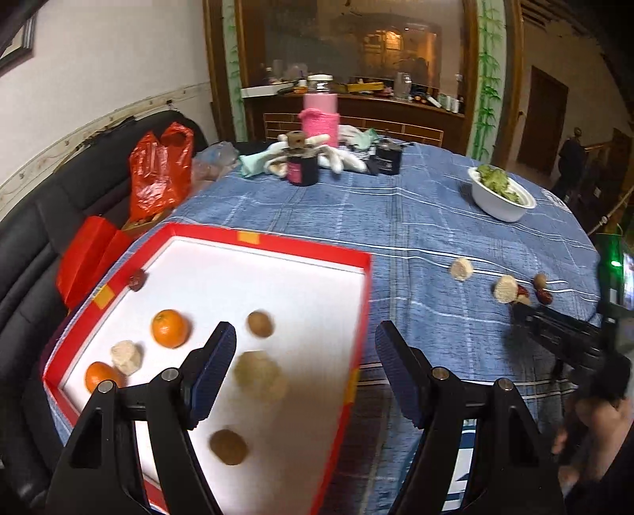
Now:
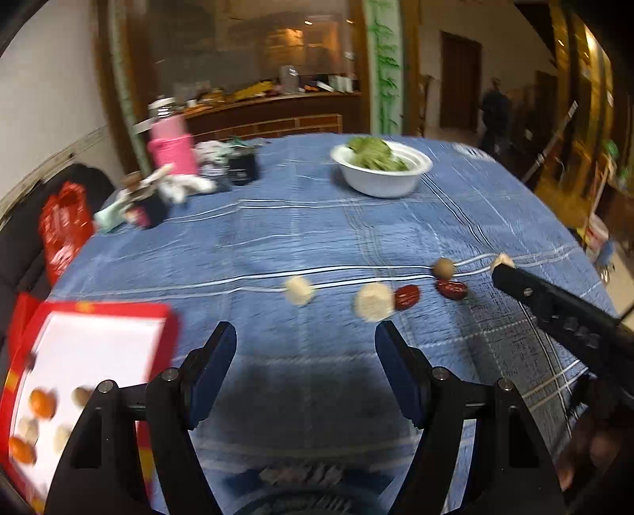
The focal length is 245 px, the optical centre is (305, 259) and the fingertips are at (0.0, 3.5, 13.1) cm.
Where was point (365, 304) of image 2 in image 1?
[503, 288]
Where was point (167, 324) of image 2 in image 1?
[367, 270]
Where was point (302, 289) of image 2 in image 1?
[466, 268]
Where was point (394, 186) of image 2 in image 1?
[508, 213]
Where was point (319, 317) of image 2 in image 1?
[472, 291]
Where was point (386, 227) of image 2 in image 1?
[505, 242]
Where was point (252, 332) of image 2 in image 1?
[431, 291]
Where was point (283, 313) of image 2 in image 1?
[449, 283]
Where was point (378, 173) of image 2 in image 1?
[503, 199]
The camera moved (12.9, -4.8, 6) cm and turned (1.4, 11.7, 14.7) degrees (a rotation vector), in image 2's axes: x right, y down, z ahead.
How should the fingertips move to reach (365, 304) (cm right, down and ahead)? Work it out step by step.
In image 1: (503, 288)
Lens distortion: too large to triangulate
Estimated depth ~ 18.4 cm
Right of the camera ~ 4.7 cm
Down from the camera ~ 3.5 cm
Offset = (right, down, depth) - fingertips = (4.7, 3.5, 18.4) - (0.0, 3.5, 13.1) = (4.7, 0.0, 5.3) cm
Between the fingers? no
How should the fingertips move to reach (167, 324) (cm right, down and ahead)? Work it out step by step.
In image 1: (367, 270)
Lens distortion: too large to triangulate
Estimated depth ~ 17.3 cm
Right of the camera ~ -11.3 cm
Down from the camera ~ 5.3 cm
Offset = (right, down, depth) - fingertips = (-11.3, 5.3, 17.3) - (0.0, 3.5, 13.1) = (-11.3, 1.8, 4.2) cm
Between the fingers? no
